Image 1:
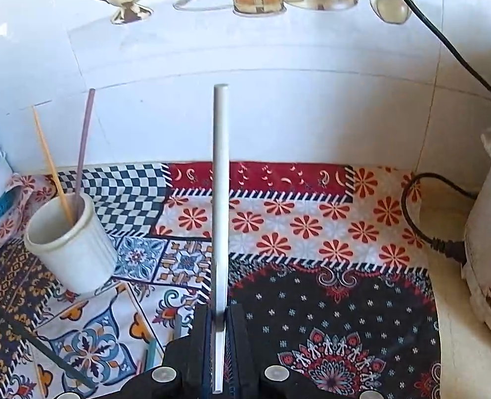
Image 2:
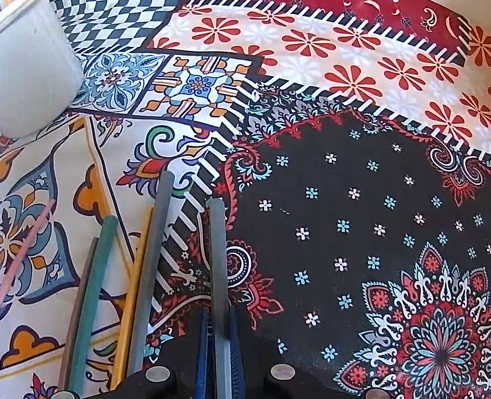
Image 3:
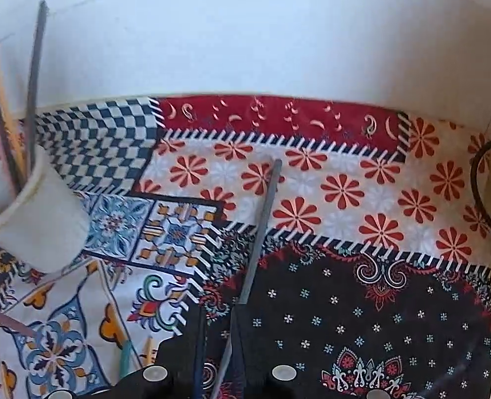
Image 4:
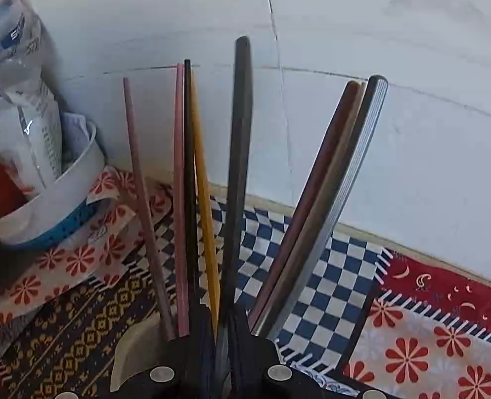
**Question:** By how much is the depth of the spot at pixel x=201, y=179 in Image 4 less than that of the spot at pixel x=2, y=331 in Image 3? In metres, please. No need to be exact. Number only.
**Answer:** 0.06

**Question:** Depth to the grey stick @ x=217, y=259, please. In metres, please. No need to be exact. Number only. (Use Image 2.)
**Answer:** 0.13

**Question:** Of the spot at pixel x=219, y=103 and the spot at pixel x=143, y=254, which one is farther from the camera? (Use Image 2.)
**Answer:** spot at pixel x=219, y=103

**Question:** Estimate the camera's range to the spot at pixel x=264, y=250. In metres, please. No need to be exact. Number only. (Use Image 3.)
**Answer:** 0.24

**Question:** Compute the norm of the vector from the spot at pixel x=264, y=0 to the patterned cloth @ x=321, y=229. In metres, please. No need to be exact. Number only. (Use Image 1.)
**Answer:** 0.27

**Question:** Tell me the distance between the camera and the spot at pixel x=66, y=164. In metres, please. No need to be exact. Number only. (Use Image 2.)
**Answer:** 0.16

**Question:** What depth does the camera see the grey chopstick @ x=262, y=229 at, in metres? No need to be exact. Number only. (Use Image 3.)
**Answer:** 0.25

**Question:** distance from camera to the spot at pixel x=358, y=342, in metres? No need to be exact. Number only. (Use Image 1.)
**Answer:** 0.26

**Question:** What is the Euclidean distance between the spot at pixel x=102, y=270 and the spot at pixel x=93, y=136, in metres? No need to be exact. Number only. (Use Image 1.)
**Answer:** 0.22

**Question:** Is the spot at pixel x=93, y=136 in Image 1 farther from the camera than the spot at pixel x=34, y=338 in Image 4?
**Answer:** yes

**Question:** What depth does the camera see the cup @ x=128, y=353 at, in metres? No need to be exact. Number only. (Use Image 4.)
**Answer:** 0.14

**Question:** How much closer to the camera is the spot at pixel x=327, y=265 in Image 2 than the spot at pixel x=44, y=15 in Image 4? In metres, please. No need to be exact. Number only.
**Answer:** 0.12

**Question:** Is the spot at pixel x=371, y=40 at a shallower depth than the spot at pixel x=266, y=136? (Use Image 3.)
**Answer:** yes

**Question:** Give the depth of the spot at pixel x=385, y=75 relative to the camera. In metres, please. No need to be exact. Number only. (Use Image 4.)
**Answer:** 0.16

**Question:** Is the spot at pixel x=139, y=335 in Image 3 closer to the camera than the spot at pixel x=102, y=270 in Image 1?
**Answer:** yes

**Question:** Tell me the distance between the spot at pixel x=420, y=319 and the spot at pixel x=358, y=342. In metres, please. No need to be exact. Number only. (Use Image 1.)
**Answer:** 0.08

